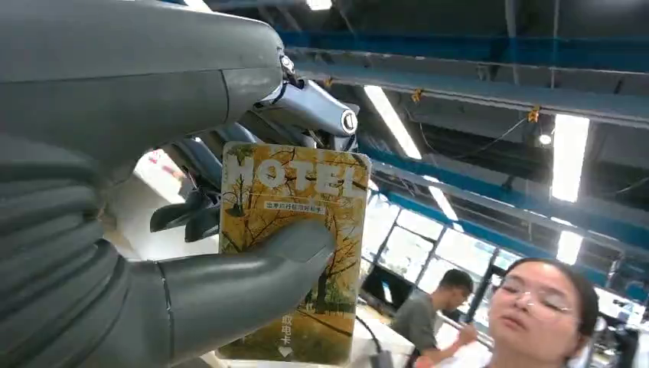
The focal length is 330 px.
Looking through the camera, the surface at x=580, y=51 is about 185.0 cm away.
Comparing the surface at x=358, y=351 with the surface at x=170, y=244, the nearer to the camera is the surface at x=358, y=351.
The distance from the camera to the surface at x=562, y=102 is 204.7 cm.
The distance between the lens and the surface at x=367, y=345 is 36.3 cm.
